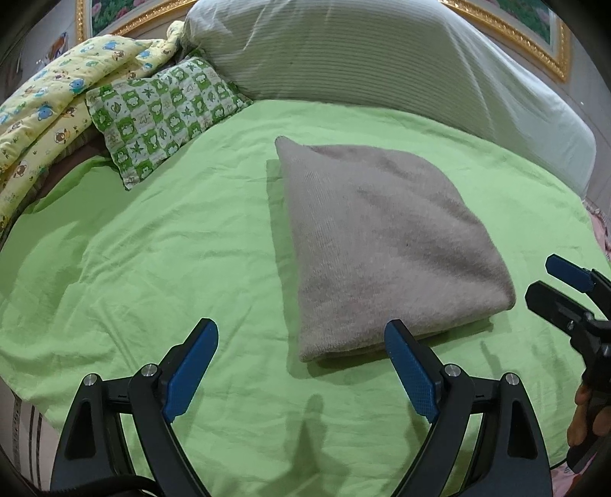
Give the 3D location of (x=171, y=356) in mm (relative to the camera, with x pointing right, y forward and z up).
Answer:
(-52, 77, -41)

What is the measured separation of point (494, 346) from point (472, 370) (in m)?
0.05

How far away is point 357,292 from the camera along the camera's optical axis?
17.9cm

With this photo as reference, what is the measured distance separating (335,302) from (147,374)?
5.52 inches

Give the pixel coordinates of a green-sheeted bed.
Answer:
(153,268)

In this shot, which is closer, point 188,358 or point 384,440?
point 188,358

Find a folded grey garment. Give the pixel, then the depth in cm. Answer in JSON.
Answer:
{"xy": [382, 237], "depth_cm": 20.6}

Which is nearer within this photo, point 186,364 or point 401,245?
point 186,364

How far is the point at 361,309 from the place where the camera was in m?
0.17

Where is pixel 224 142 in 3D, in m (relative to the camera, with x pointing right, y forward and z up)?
(-0.160, 0.427, 0.223)

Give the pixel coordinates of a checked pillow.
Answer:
[160, 115]

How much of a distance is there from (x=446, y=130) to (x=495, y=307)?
43.7 centimetres

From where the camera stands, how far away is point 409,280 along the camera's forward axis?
18.6 centimetres

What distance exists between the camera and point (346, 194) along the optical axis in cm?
23.1

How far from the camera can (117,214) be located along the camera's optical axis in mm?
314

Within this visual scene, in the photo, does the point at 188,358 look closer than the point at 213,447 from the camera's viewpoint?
Yes

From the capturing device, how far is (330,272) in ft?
0.62

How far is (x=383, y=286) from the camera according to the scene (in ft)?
0.59

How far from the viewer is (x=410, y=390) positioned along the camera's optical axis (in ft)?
0.25

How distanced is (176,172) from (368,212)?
34.9 cm
